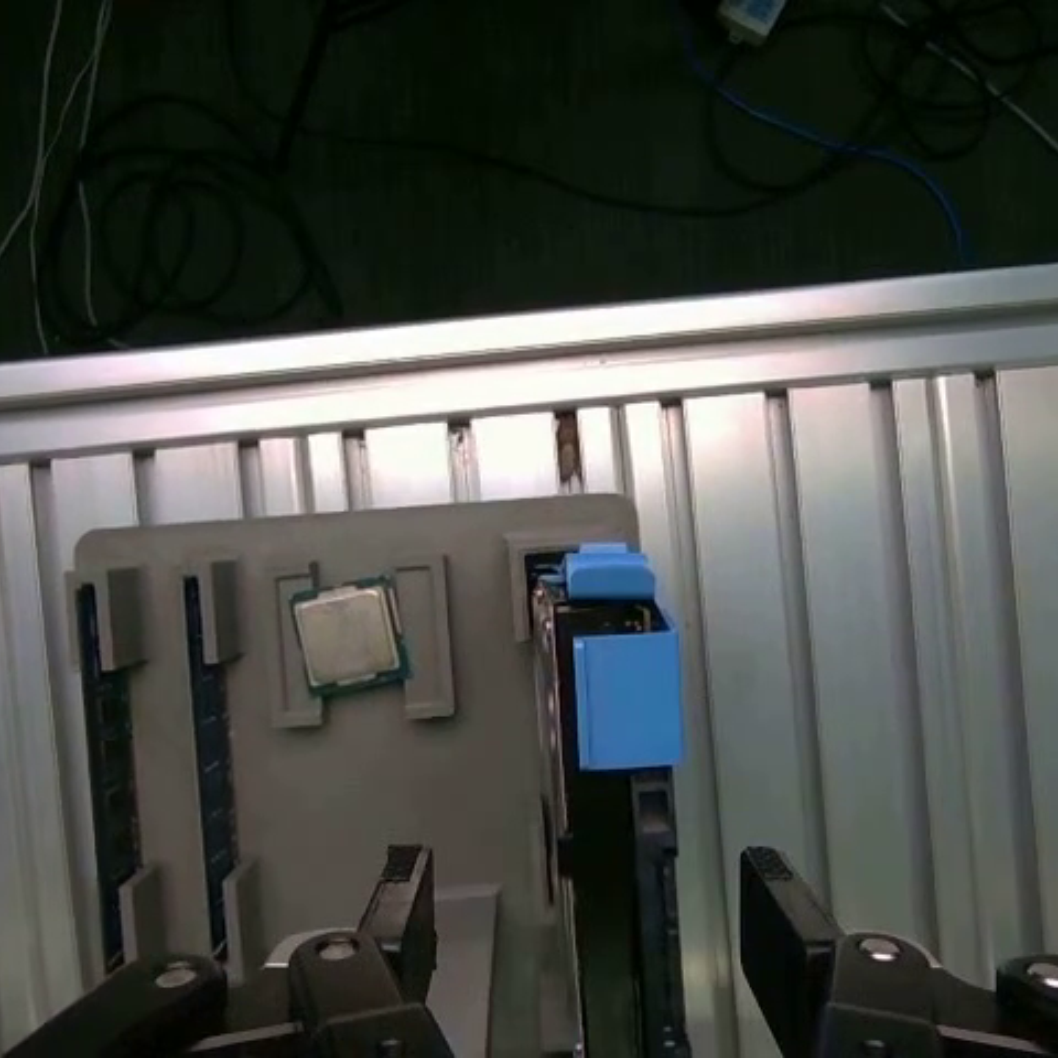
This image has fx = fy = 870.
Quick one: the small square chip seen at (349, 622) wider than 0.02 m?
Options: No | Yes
Yes

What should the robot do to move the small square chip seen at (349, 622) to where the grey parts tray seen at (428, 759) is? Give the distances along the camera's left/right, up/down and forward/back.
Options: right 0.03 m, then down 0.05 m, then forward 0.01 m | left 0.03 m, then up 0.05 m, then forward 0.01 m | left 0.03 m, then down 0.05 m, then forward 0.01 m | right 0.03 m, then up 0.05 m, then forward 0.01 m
right 0.03 m, then down 0.05 m, then forward 0.01 m

